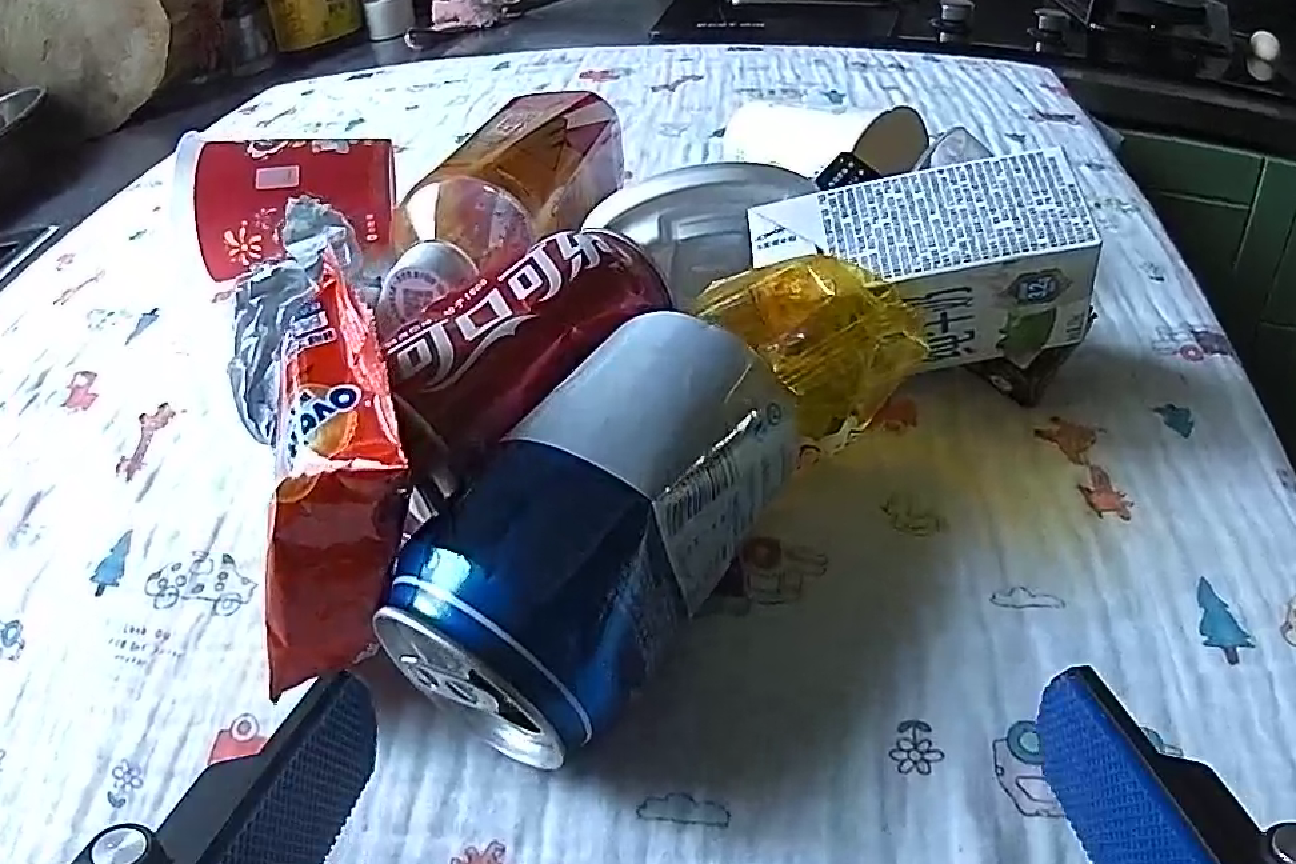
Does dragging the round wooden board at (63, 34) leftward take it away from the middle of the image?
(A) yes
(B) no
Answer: (A)
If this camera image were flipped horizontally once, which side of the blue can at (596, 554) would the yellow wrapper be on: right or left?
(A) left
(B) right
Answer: (A)
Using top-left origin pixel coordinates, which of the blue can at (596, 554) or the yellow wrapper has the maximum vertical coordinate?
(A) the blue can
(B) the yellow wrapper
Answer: (A)
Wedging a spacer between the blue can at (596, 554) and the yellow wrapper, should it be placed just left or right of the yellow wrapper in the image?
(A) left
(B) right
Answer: (A)
